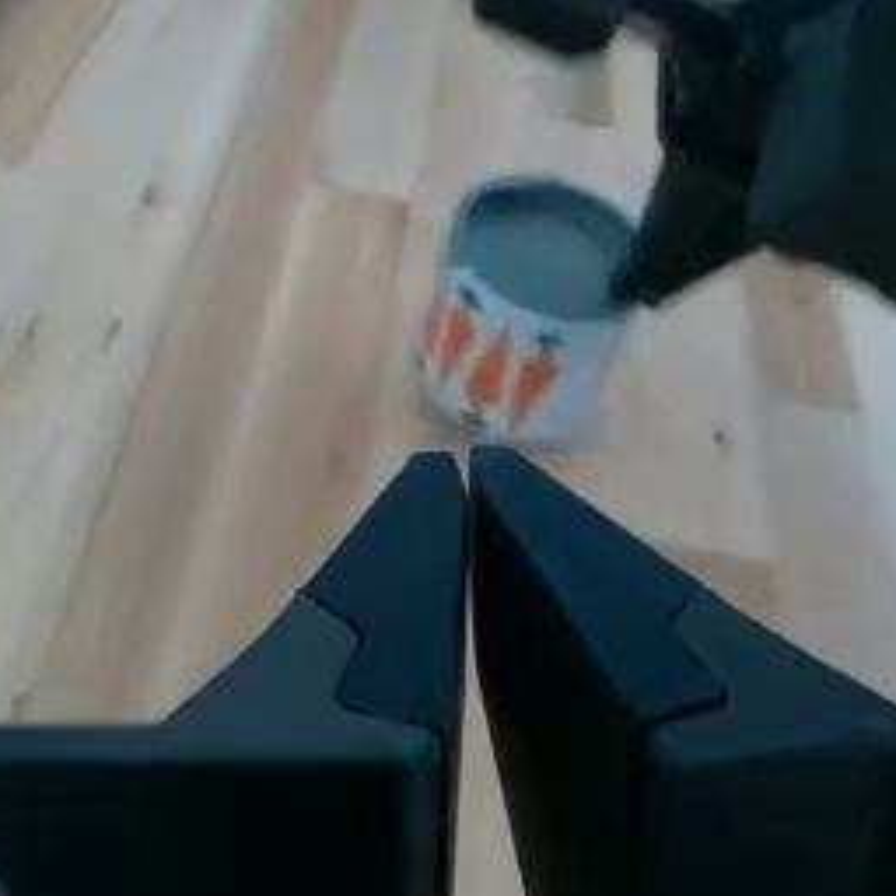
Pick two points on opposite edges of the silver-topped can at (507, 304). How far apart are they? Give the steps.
Actual size: about 5.9 cm
Edge pixels: (440, 284), (621, 340)
Apparent size = sqrt((621 - 440)^2 + (340 - 284)^2) = 189 px
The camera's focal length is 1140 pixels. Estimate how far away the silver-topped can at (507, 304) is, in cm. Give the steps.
Depth = focal length * actual size / apparent size = 1140 * 5.9 / 189 = 35.6 cm
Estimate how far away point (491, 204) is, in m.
0.37
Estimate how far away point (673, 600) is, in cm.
7.3
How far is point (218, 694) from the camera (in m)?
0.06
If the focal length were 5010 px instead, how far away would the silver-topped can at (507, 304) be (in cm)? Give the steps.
Depth = focal length * actual size / apparent size = 5010 * 5.9 / 189 = 156.4 cm
